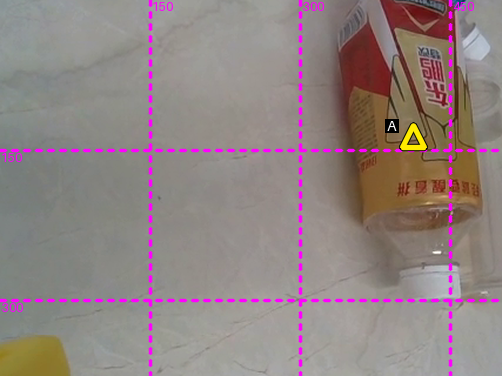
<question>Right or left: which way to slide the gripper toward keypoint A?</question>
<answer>Right, as far as I can tell.</answer>
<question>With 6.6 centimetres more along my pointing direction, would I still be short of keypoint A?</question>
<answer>Yep.</answer>
